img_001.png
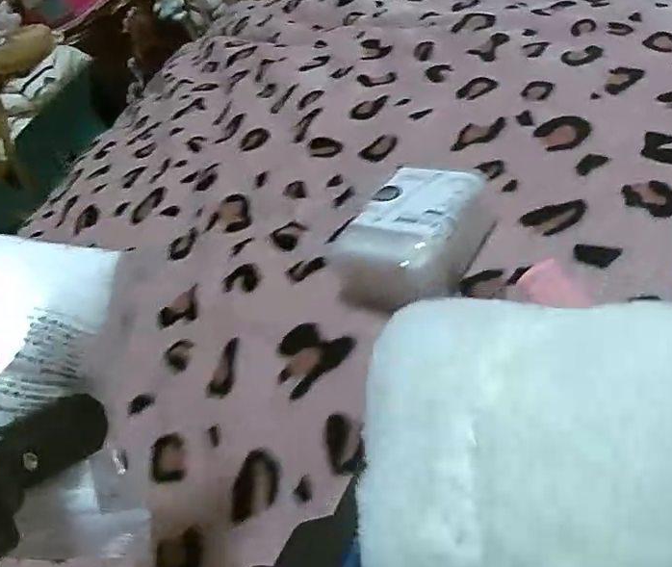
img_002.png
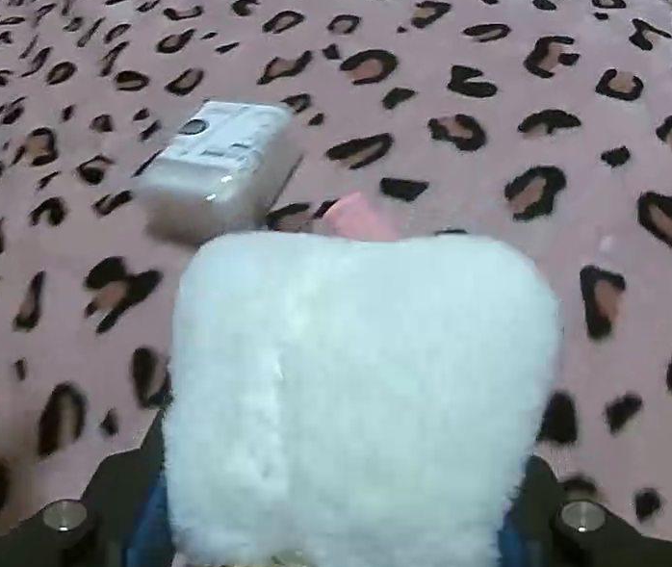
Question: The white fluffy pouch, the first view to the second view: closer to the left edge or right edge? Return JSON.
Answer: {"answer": "left edge"}

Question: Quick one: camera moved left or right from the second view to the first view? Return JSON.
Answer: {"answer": "left"}

